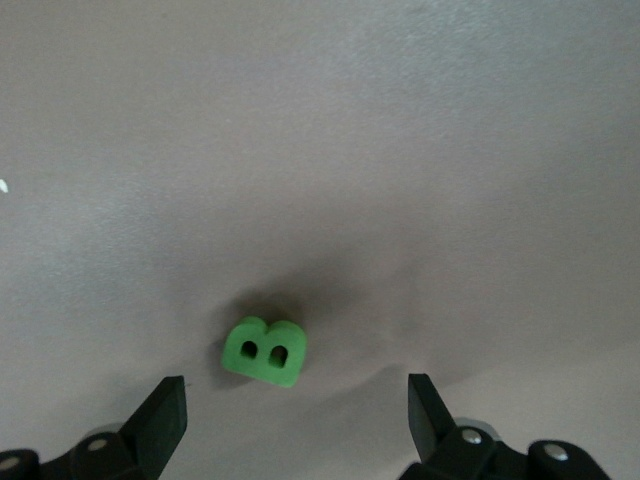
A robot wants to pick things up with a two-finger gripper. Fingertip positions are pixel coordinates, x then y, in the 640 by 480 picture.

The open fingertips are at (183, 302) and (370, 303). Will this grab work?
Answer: No

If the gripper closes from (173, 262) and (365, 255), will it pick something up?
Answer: No

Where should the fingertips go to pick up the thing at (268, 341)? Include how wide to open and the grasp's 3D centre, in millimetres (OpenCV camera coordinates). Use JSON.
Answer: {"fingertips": [[259, 394], [273, 293]], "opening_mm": 46, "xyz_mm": [-23, 43, 158]}

